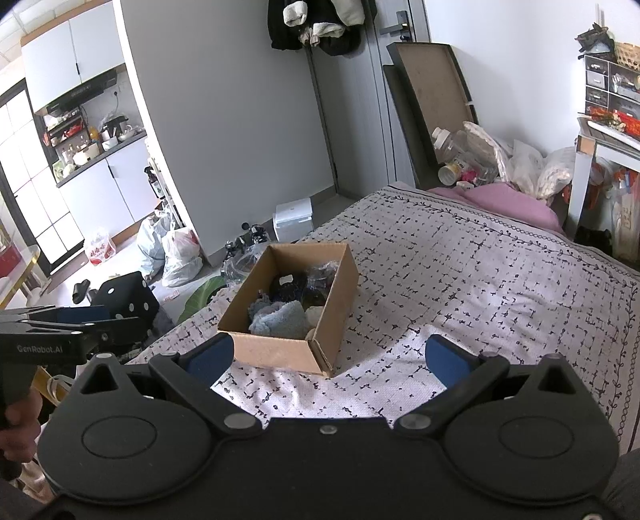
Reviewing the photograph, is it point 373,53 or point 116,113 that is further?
point 116,113

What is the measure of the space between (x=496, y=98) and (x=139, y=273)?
1699mm

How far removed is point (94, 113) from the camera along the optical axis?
1.827 meters

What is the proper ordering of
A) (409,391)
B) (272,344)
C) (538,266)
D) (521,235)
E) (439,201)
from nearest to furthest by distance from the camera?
(409,391), (272,344), (538,266), (521,235), (439,201)

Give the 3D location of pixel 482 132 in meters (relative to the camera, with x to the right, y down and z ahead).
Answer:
(0.424, -0.360, 0.685)

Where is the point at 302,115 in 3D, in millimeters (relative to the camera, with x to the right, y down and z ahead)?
(-146, -845, 1548)

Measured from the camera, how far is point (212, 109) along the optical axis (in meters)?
1.221

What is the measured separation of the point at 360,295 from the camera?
20.93 inches

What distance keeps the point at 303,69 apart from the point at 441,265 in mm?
1446

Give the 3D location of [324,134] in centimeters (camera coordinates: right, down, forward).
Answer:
(-2.2, -78.1, 169.4)

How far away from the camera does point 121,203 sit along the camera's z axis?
2.032 metres

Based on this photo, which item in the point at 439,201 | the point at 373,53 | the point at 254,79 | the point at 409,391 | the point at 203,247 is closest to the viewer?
the point at 409,391

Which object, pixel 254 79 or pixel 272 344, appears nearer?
pixel 272 344

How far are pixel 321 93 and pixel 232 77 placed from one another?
0.542 metres

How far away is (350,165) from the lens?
1702 mm

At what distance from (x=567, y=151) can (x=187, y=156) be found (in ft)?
4.996

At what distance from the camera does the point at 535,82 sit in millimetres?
683

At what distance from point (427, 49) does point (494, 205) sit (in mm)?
607

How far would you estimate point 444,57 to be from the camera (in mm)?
846

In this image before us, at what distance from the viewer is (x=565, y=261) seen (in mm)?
438

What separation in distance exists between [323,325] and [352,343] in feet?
0.293

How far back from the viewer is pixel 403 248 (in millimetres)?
598

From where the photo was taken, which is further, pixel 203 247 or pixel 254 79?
pixel 203 247
